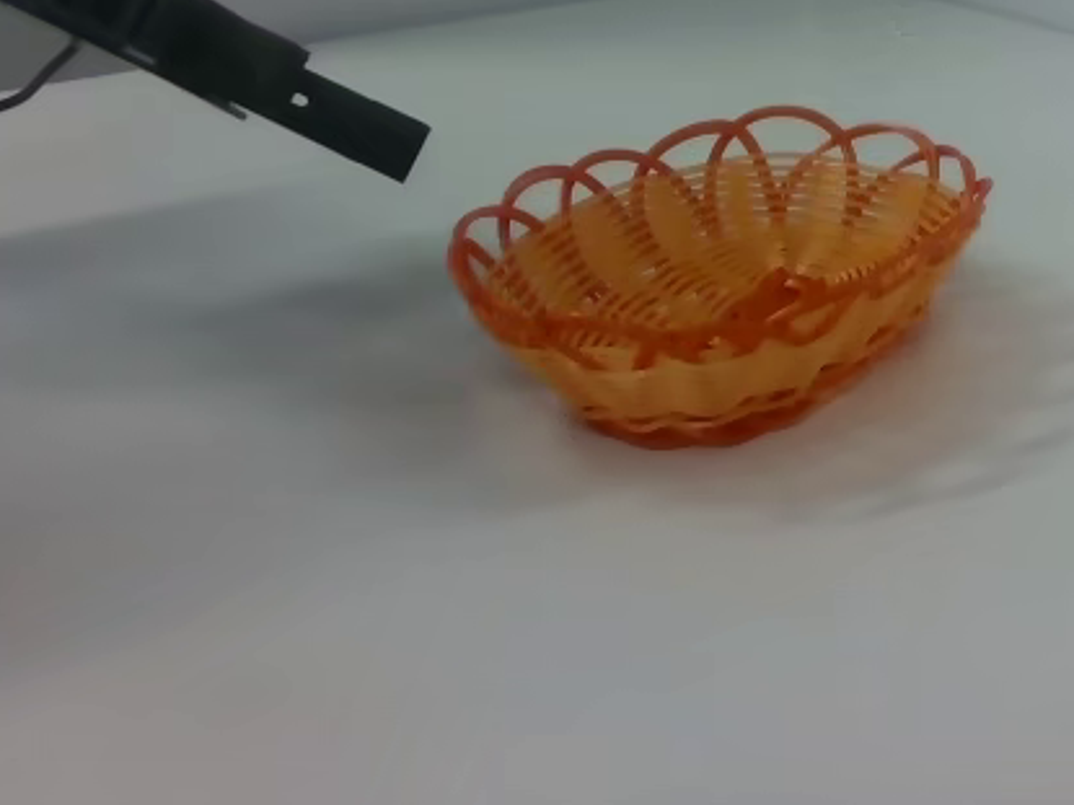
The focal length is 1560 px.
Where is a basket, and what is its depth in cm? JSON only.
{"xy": [697, 301], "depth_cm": 45.9}
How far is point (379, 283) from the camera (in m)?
0.526
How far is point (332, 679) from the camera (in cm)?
32.0
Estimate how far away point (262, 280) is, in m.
0.534
